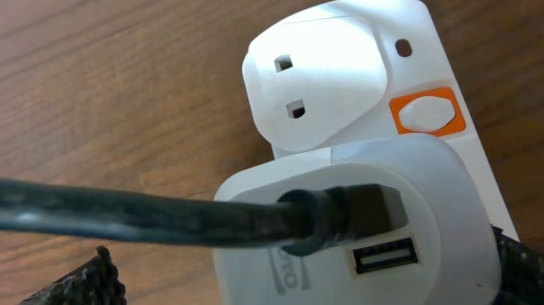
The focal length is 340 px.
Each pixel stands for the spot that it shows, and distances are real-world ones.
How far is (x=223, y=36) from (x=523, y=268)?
0.478 feet

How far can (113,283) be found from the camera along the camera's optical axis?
0.300ft

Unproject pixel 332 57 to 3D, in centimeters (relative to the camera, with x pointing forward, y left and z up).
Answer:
(11.5, -2.0, 3.2)

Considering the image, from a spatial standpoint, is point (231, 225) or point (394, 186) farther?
point (394, 186)

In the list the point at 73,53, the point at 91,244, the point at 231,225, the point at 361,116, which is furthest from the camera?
the point at 73,53

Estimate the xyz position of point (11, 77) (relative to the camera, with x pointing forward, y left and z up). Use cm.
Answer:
(21.7, 16.4, 4.7)

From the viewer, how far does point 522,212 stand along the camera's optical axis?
0.114 m

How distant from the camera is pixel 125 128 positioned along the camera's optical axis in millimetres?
178

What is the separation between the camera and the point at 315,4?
0.150m

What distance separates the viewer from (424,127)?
10.7cm

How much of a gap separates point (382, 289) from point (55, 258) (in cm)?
17.9

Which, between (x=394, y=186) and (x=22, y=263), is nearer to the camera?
(x=394, y=186)

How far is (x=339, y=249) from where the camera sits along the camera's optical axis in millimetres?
77

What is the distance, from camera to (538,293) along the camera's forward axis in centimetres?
6.6

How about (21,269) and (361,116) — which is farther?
(21,269)

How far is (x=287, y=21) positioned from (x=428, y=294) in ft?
0.325

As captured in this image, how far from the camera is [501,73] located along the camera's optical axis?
0.122 metres

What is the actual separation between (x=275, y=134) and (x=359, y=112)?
29mm

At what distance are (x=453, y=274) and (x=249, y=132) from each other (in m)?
0.102

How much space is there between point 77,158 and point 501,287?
7.66 inches

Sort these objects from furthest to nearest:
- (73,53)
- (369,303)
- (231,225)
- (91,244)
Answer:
1. (73,53)
2. (91,244)
3. (369,303)
4. (231,225)

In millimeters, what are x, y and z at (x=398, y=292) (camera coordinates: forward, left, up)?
(72, -27, -30)

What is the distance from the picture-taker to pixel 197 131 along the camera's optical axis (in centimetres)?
16.3
